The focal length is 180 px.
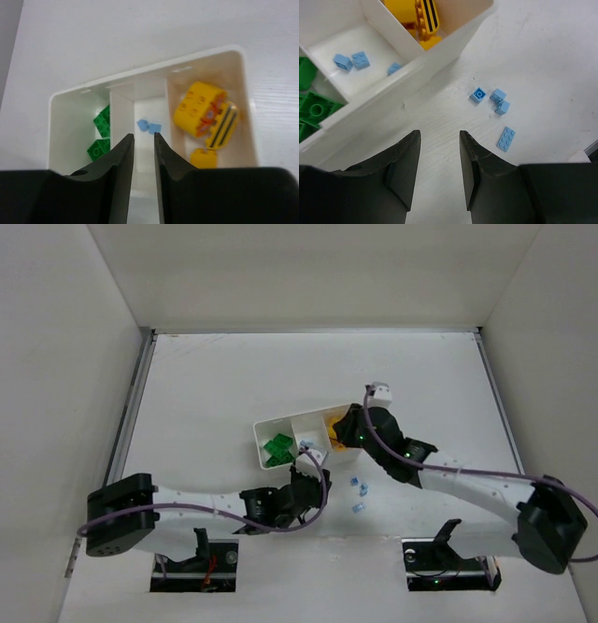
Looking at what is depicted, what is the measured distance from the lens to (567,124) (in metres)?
0.281

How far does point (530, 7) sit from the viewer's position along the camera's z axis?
0.324m

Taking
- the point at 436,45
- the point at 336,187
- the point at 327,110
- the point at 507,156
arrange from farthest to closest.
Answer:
the point at 507,156 → the point at 327,110 → the point at 436,45 → the point at 336,187

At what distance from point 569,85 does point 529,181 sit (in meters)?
0.331

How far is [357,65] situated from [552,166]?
0.787 ft

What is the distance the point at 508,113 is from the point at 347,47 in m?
0.234

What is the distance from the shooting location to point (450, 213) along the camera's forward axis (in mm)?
215

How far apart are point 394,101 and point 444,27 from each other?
13.6 centimetres

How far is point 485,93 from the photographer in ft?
0.825

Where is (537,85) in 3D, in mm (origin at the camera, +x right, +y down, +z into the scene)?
(139, -47, 287)

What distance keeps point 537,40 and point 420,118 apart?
241 mm

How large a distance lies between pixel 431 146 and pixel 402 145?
0.124 m

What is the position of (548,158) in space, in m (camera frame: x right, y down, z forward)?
(0.141, 0.064, 0.260)

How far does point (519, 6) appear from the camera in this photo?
1.044 ft

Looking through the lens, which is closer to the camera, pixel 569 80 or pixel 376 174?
pixel 376 174

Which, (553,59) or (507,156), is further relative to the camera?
(553,59)

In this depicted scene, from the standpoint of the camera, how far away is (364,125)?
202 mm

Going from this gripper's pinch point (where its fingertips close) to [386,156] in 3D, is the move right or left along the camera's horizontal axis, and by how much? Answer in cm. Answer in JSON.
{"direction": "left", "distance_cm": 2.6}

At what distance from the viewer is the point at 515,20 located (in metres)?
0.308

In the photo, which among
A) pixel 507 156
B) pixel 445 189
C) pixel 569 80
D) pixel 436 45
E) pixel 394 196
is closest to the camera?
pixel 394 196

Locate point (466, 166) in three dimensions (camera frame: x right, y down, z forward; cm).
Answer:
(1.0, 3.0, 10.6)

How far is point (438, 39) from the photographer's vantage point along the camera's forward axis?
0.742ft

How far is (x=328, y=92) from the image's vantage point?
0.698ft

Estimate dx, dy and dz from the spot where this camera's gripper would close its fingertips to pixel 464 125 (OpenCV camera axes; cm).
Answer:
(2.6, -0.2, 9.6)

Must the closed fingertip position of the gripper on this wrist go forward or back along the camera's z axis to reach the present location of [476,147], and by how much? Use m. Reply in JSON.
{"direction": "back", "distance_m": 0.046}

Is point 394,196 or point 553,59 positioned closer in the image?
point 394,196

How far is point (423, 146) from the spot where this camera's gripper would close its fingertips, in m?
0.086
